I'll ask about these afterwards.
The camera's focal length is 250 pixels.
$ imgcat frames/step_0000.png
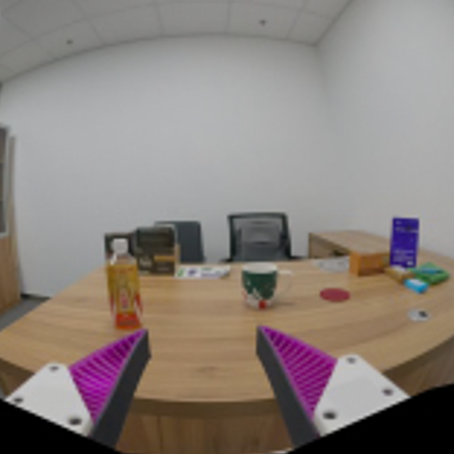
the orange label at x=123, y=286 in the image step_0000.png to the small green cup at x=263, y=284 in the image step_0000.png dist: 1.0 feet
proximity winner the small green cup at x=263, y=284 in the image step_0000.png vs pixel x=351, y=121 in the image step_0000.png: the small green cup at x=263, y=284 in the image step_0000.png
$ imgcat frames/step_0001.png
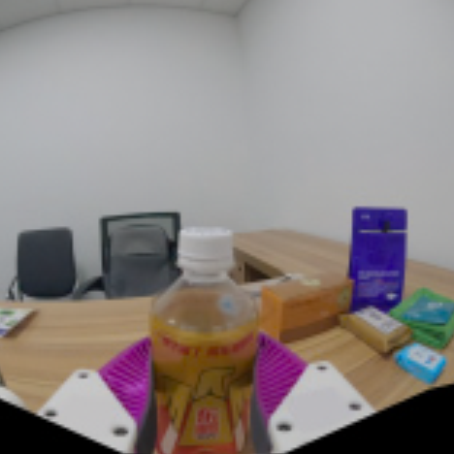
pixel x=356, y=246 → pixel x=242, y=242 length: 2.6 feet
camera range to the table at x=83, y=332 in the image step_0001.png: 1.2 feet
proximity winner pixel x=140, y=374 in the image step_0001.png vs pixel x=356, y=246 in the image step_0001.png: pixel x=140, y=374 in the image step_0001.png
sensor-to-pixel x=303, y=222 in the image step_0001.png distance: 4.5 feet
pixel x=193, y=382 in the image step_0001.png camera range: 0.3 feet
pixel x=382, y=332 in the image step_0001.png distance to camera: 0.9 feet
